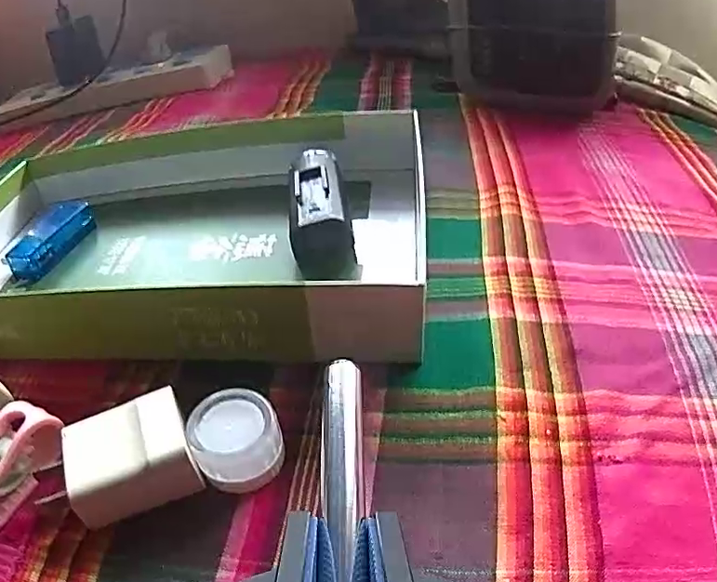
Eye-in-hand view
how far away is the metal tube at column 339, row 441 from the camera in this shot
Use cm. ~12.3 centimeters
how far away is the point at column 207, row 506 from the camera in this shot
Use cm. ~15.8 centimeters
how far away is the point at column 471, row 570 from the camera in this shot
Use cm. ~13.7 centimeters
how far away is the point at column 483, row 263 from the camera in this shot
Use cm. ~24.3 centimeters
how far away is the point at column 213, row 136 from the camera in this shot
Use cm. ~30.4 centimeters
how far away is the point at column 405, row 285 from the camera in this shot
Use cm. ~17.8 centimeters
